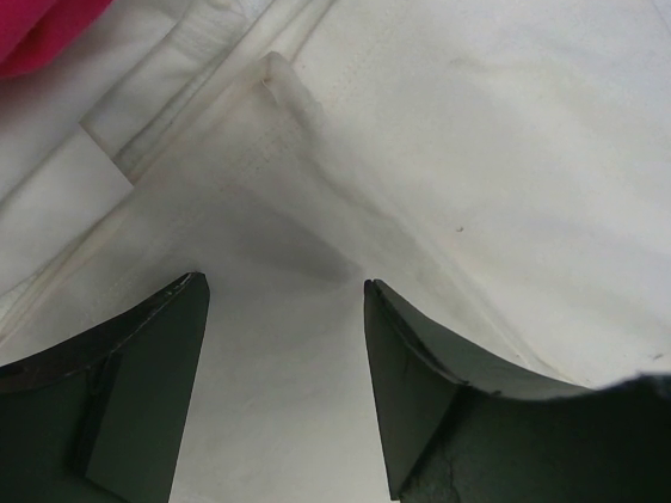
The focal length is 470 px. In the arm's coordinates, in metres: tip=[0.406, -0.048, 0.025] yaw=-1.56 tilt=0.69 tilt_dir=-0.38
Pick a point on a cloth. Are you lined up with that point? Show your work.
Cloth: at (2, 4)
Going straight down, the gripper lands at: (274, 276)
Gap right in the picture: about -0.057 m
Gap up in the picture: about 0.071 m
Picture right, in the arm's axes = (cos(yaw), sin(yaw)) = (cos(-1.56), sin(-1.56)) = (0.011, -1.000)
Picture up, in the arm's axes = (-sin(yaw), cos(yaw)) = (1.000, 0.011)
Move = gap right * picture right + gap up * picture up = -0.057 * (0.011, -1.000) + 0.071 * (1.000, 0.011) = (0.070, 0.058) m
Target = tip + move = (0.406, -0.048) + (0.070, 0.058) = (0.476, 0.010) m
Distance to move = sqrt(0.070^2 + 0.058^2) = 0.091 m
Lined up (within 0.02 m)? 0.091 >= 0.02, so no
